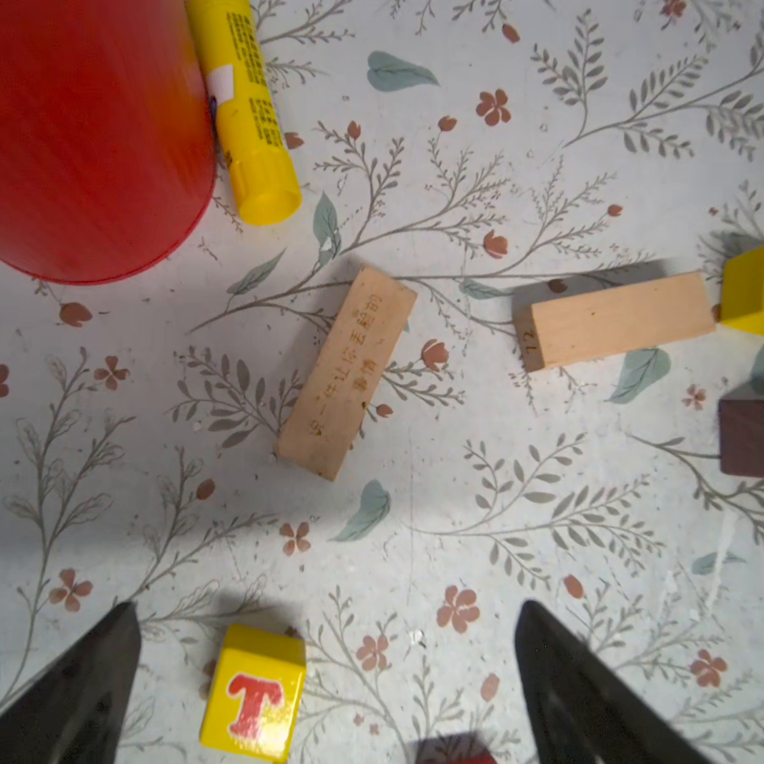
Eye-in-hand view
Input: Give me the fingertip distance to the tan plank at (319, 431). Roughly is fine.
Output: 0.07 m
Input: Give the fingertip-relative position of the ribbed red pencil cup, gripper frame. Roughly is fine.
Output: left by 0.06 m, up by 0.09 m and forward by 0.05 m
